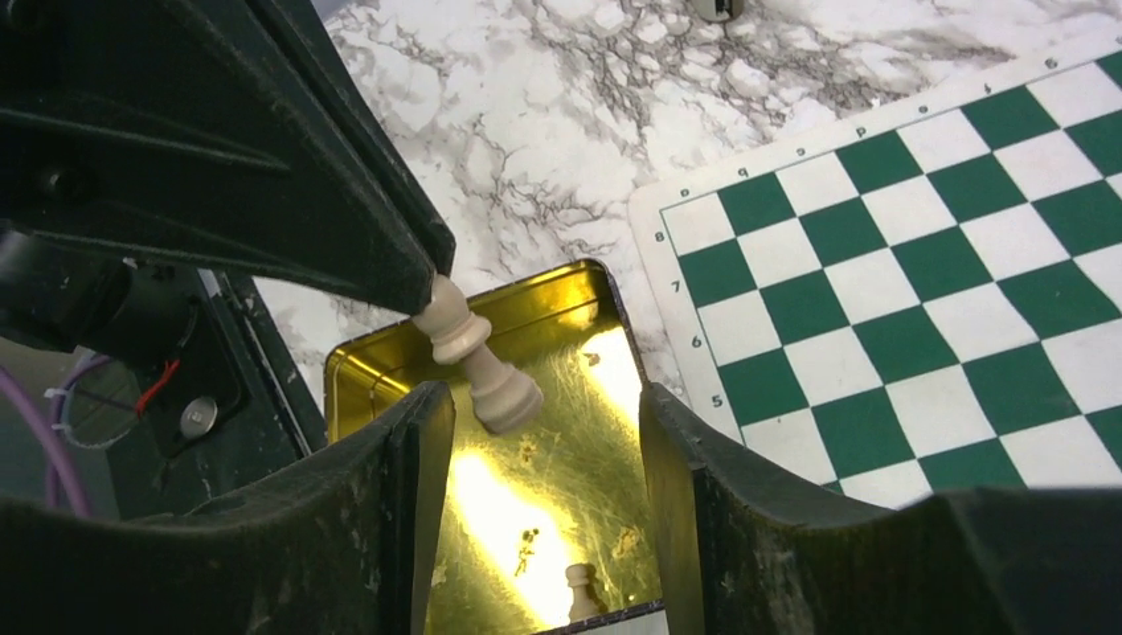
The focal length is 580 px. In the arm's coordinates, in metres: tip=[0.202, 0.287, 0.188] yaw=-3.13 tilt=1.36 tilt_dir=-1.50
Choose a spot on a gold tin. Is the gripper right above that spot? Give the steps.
Gold tin: at (529, 496)
Where the gripper would land: (543, 393)
Error right in the image ~ -0.060 m
Error up in the image ~ 0.008 m, ignoring height (the point only appears below the landing spot because of the viewpoint)
Image right, in the arm's axes = (cos(yaw), sin(yaw)) = (cos(-3.13), sin(-3.13)) = (-1.000, -0.012)
Image up, in the arm's axes = (-sin(yaw), cos(yaw)) = (0.012, -1.000)
Move = error right * image right + error up * image up = -0.060 * (-1.000, -0.012) + 0.008 * (0.012, -1.000) = (0.060, -0.007) m
Goal = tip + move = (0.202, 0.287) + (0.060, -0.007) = (0.262, 0.280) m
Distance to move = sqrt(0.060**2 + (-0.007)**2) = 0.060 m
Lined up (within 0.02 m)? 0.060 >= 0.02, so no
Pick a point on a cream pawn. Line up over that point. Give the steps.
Cream pawn: at (471, 352)
Where the gripper would land: (543, 393)
Error right in the image ~ -0.009 m
Error up in the image ~ 0.002 m
Image right, in the arm's axes = (cos(yaw), sin(yaw)) = (cos(-3.13), sin(-3.13)) = (-1.000, -0.012)
Image up, in the arm's axes = (-sin(yaw), cos(yaw)) = (0.012, -1.000)
Move = error right * image right + error up * image up = -0.009 * (-1.000, -0.012) + 0.002 * (0.012, -1.000) = (0.009, -0.002) m
Goal = tip + move = (0.202, 0.287) + (0.009, -0.002) = (0.211, 0.285) m
Distance to move = sqrt(0.009**2 + (-0.002)**2) = 0.009 m
Lined up before the move (within 0.02 m)? 0.009 < 0.02, so yes
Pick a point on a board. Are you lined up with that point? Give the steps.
Board: at (913, 252)
Where the gripper would land: (543, 393)
Error right in the image ~ 0.157 m
Error up in the image ~ 0.125 m
Image right, in the arm's axes = (cos(yaw), sin(yaw)) = (cos(-3.13), sin(-3.13)) = (-1.000, -0.012)
Image up, in the arm's axes = (-sin(yaw), cos(yaw)) = (0.012, -1.000)
Move = error right * image right + error up * image up = 0.157 * (-1.000, -0.012) + 0.125 * (0.012, -1.000) = (-0.155, -0.127) m
Goal = tip + move = (0.202, 0.287) + (-0.155, -0.127) = (0.047, 0.160) m
Distance to move = sqrt((-0.155)**2 + (-0.127)**2) = 0.200 m
Lined up (within 0.02 m)? 0.200 >= 0.02, so no
